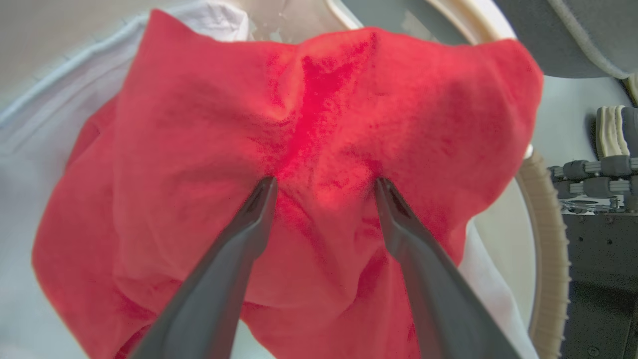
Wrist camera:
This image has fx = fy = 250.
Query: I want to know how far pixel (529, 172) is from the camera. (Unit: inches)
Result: about 4.0 in
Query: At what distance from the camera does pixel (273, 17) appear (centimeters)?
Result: about 10.2 cm
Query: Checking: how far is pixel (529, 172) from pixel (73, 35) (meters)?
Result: about 0.183 m
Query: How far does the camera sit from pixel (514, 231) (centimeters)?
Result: about 11.3 cm
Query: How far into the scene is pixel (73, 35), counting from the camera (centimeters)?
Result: about 8.0 cm
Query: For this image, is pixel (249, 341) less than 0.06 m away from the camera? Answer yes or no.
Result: no
